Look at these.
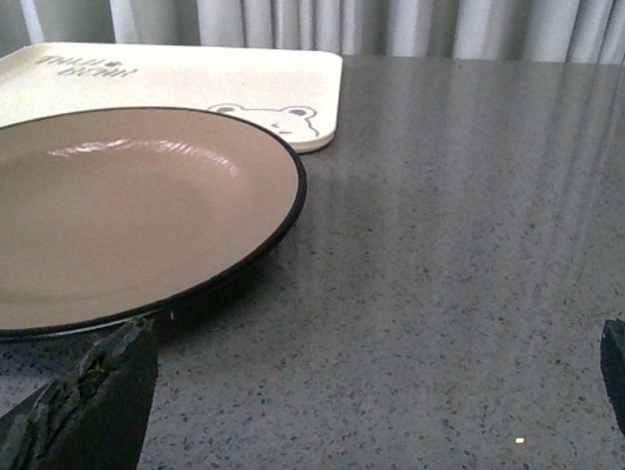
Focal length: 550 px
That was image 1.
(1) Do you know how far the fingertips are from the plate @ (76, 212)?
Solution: Approx. 275 mm.
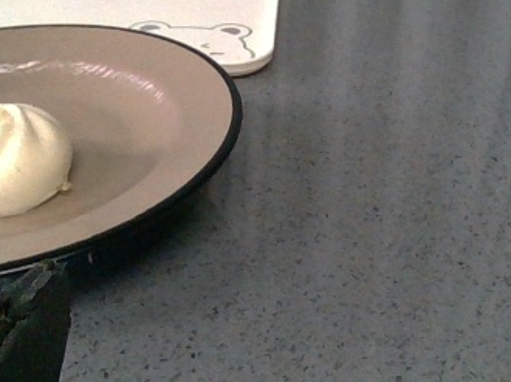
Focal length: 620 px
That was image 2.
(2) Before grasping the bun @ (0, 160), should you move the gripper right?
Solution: No.
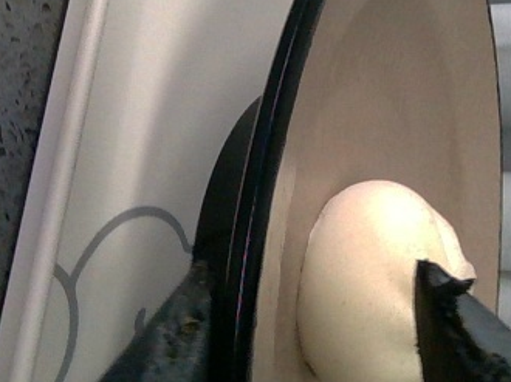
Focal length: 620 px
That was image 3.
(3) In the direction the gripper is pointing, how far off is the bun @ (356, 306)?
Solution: Approx. 30 mm.
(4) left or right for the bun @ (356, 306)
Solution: Right.
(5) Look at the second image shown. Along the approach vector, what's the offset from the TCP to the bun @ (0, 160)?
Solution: Approx. 136 mm.
